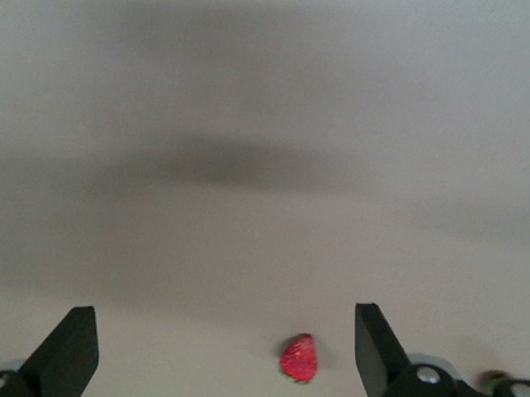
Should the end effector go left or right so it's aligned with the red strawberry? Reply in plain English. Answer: To reach the red strawberry, the hand has to go right.
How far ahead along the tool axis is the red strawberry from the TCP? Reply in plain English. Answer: Depth-wise, along the approach, the red strawberry lies in front of the fingers by 7.4 inches.
